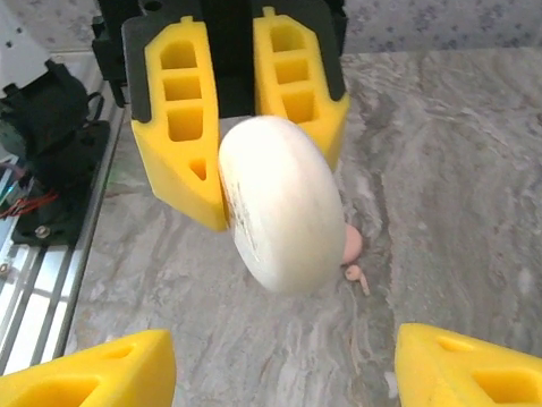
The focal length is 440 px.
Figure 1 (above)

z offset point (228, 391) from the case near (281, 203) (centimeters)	29
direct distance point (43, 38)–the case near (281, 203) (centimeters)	79
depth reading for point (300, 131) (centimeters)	11
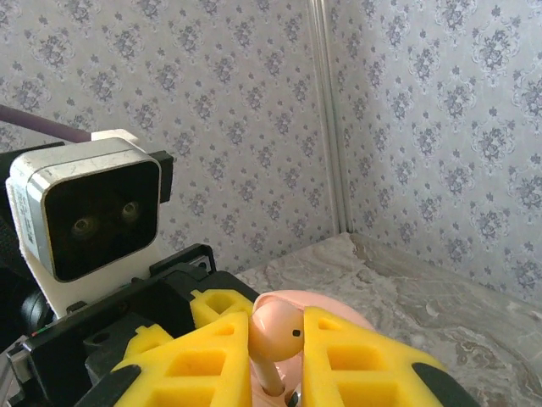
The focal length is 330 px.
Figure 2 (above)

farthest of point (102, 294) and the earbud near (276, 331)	point (102, 294)
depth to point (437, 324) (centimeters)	47
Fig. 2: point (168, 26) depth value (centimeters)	62
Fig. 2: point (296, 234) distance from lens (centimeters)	84
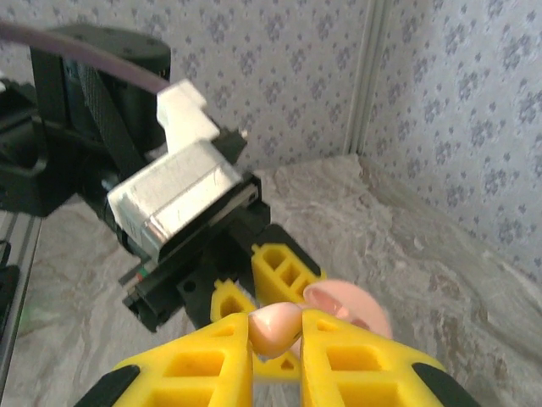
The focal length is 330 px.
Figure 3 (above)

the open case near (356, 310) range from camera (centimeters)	15
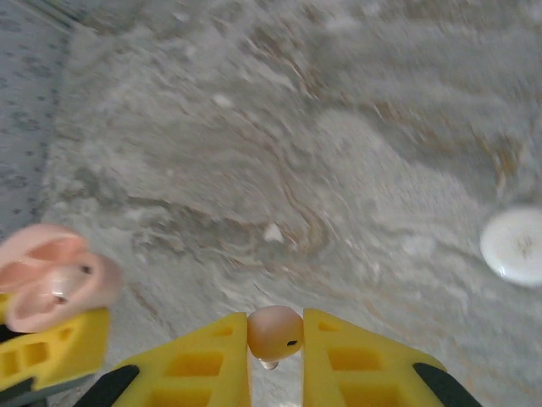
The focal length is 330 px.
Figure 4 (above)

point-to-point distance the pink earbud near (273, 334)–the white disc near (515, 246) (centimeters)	20
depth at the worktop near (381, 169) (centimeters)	28
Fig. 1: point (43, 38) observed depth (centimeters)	74
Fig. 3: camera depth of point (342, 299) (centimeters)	16
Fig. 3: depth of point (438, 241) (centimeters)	58
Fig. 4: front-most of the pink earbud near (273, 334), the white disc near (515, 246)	pink earbud
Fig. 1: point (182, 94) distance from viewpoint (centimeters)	14
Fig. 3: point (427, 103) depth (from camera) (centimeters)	67
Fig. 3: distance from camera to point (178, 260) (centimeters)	16
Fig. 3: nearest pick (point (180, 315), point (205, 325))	point (205, 325)
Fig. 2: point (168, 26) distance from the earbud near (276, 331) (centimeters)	68
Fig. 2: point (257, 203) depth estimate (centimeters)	77
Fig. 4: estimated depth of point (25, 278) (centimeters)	15
